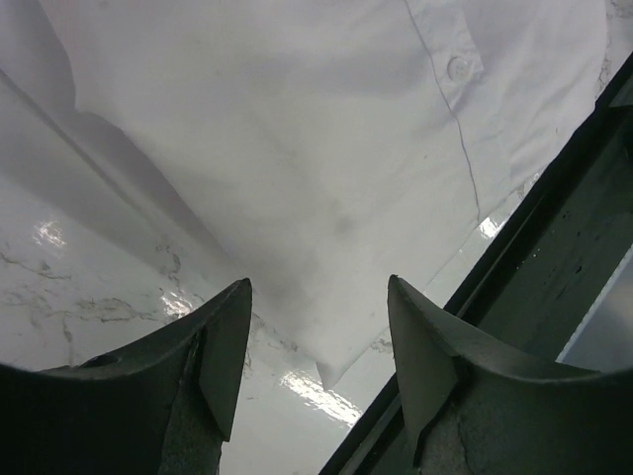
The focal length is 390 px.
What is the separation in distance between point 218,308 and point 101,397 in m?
0.059

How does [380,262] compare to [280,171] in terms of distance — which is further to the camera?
[380,262]

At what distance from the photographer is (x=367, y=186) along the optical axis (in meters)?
0.177

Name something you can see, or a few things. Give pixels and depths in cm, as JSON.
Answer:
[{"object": "black rail", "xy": [554, 257], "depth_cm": 31.3}, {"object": "shirt", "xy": [298, 148], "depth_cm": 15.5}]

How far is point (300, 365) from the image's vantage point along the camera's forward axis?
0.731 ft

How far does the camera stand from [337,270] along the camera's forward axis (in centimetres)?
18.8

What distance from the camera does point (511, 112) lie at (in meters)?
0.205

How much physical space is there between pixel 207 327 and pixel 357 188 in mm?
103

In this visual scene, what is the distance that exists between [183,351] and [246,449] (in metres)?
0.170

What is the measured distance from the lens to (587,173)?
31.1cm

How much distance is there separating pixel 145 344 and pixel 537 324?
32.4 centimetres

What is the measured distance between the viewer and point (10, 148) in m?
0.140

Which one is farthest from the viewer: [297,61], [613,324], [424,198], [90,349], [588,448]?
[613,324]

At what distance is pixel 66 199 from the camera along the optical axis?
152 millimetres

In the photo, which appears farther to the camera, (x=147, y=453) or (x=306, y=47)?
(x=306, y=47)

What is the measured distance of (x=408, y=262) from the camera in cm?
20.9

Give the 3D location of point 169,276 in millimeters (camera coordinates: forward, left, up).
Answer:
(177, 70, -17)

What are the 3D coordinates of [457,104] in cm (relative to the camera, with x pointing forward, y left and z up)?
(18.4, -6.4, 6.4)
